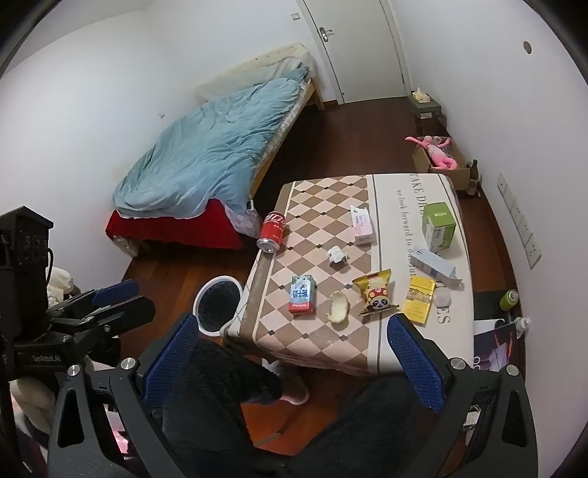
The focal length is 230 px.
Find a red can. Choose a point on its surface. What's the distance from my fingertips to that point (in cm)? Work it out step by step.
Where the fingertips would meet: at (295, 313), depth ≈ 12.9 cm
Red can: at (272, 229), depth ≈ 61.9 cm
Forward = object depth − fingertip depth = 61.9 − 12.9 = 49.0 cm
Right of the fingertips ≈ -5.7 cm
Down from the fingertips ≈ -9.3 cm
Distance = √(forward² + right² + down²) = √(49.0² + (-5.7)² + (-9.3)²) = 50.2 cm
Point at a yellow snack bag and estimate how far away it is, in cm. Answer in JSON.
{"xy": [372, 286], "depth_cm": 42.5}
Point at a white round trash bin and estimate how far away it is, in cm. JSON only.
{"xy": [219, 296], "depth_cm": 95.1}
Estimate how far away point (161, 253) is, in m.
1.73
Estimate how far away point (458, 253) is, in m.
0.43
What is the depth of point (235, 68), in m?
2.03
